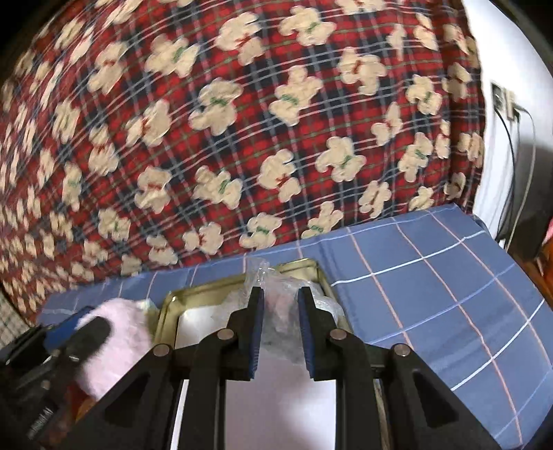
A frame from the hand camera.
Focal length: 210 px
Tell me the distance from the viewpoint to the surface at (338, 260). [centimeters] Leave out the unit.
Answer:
30.0
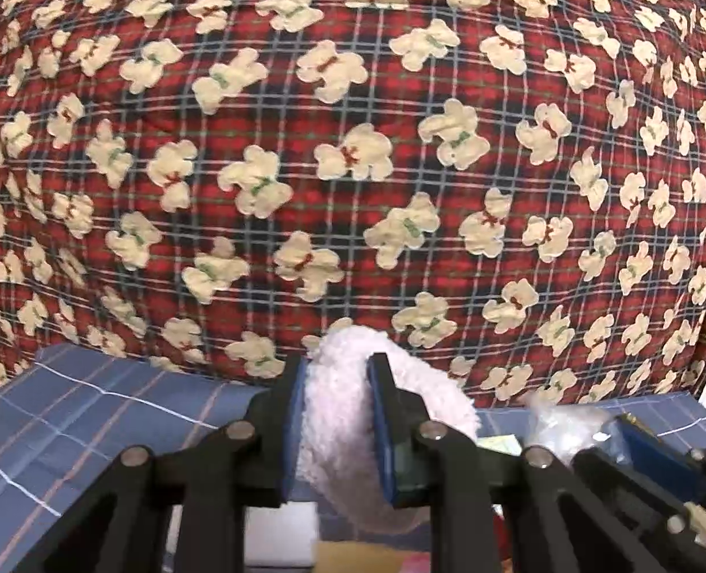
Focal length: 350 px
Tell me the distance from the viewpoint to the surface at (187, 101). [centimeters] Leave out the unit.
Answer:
29.7
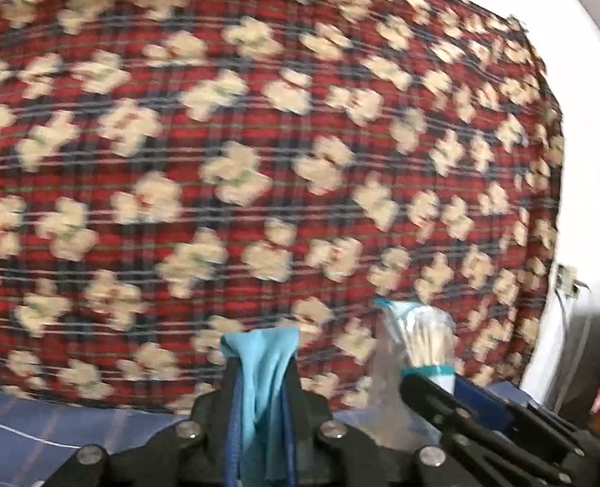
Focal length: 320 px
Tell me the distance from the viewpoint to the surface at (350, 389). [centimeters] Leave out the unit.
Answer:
47.4
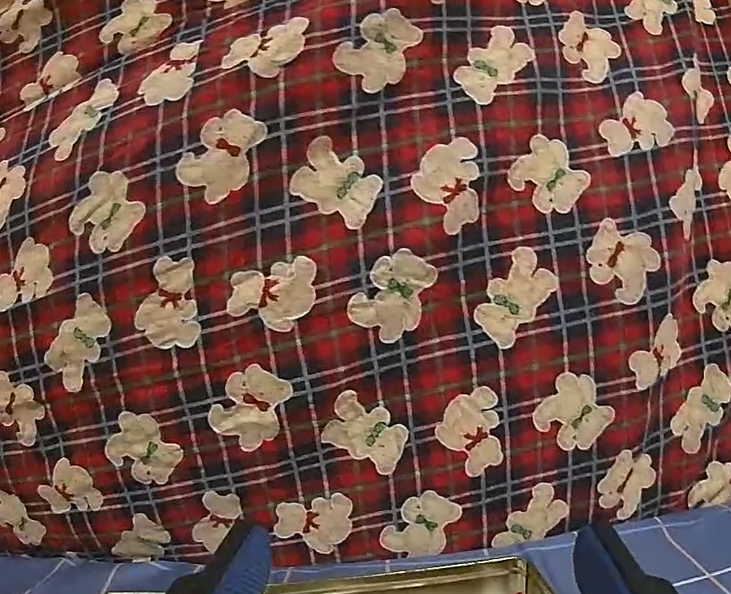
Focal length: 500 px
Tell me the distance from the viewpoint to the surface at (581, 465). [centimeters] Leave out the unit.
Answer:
40.3
